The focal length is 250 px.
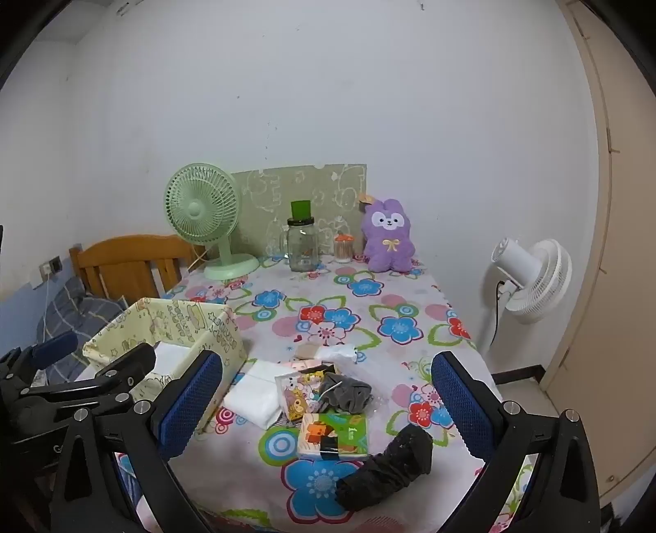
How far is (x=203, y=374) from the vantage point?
0.283ft

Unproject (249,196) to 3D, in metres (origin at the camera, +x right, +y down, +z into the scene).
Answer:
(-0.243, -0.269, 0.751)

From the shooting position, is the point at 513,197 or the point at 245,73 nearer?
the point at 245,73

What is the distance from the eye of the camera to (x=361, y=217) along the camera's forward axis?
0.756 meters

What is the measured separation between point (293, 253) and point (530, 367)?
1356 mm

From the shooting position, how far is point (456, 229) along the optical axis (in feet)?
2.425

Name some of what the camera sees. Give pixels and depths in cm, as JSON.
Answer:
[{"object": "black sock", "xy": [390, 468], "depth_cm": 17.9}, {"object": "green tissue packet", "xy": [334, 435], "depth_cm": 22.6}, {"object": "cartoon packet", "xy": [297, 396], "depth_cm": 25.6}, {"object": "purple plush", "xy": [388, 236], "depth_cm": 64.5}, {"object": "white folded pack", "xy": [254, 394], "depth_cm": 27.7}, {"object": "white floor fan", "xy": [529, 279], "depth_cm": 57.7}]

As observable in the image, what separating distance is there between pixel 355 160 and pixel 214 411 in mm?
706

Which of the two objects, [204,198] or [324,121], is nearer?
[204,198]

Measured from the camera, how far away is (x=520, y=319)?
59.7 centimetres

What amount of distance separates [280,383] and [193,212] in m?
0.478

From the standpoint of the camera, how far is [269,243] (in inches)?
31.94

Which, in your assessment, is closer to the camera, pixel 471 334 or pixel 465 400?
pixel 465 400

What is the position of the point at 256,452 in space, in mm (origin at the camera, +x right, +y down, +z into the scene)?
(-76, 188, 224)

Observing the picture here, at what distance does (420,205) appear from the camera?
0.722 meters

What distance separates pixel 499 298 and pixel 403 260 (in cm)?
36.1

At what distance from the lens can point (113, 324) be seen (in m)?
0.287

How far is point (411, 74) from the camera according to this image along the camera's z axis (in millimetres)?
545
